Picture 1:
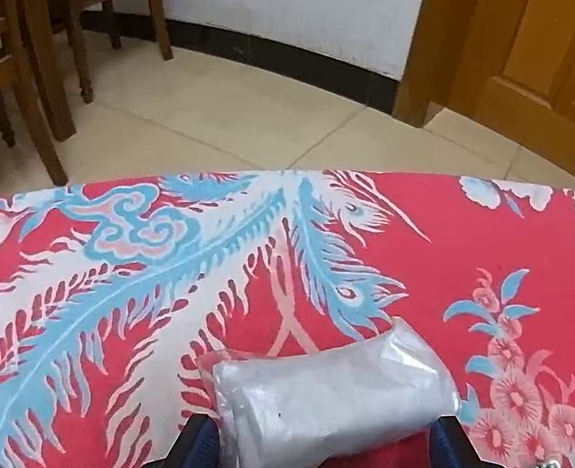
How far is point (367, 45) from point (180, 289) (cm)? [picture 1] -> About 128.9 cm
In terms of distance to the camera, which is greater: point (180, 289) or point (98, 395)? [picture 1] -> Point (180, 289)
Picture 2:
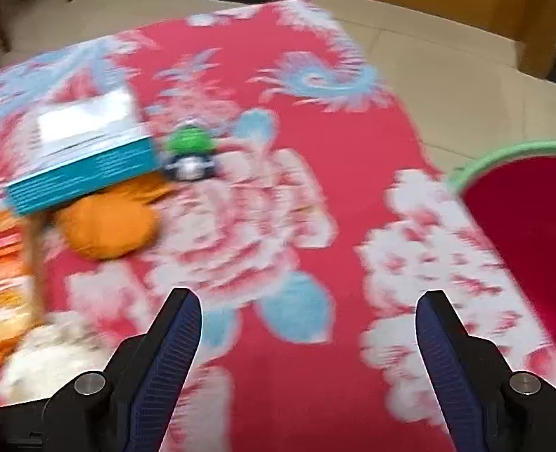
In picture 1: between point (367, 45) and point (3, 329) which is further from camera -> Point (367, 45)
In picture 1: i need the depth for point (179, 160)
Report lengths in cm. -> About 115.3 cm
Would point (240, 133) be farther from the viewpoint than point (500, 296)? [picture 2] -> Yes
